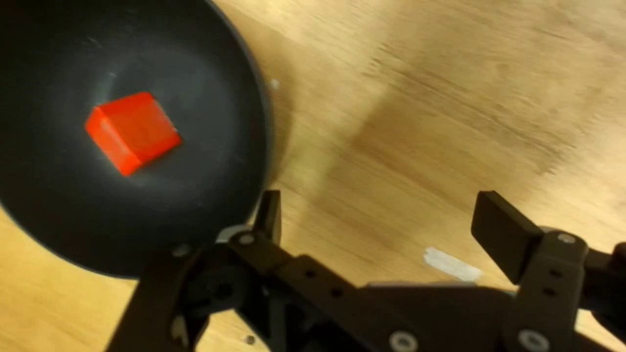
How wide must the gripper open to fit around the red cube at 134,129? Measure in cm. Don't use digits. Answer: Five centimetres.
How far are the red cube at 134,129 and the pale tape scrap at 452,264 from each other? Measure in cm. Don't use digits. Answer: Twenty-three centimetres.
